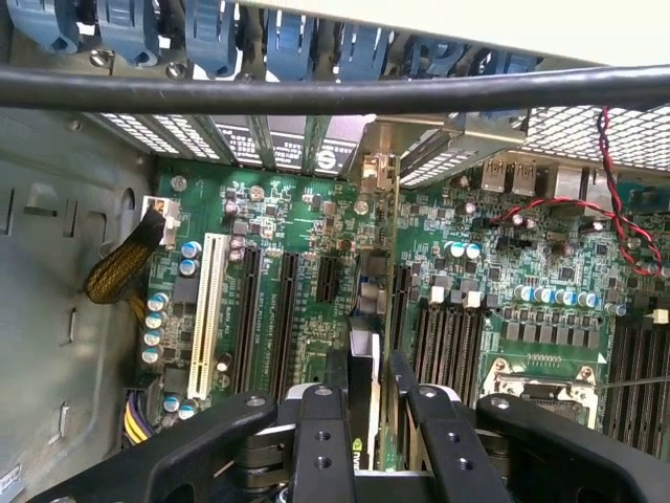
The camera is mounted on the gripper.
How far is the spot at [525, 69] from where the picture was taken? 4.2in
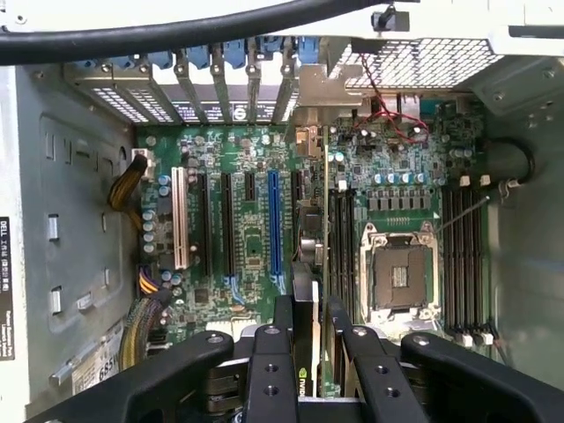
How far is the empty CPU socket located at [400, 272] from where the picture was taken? 12.7in
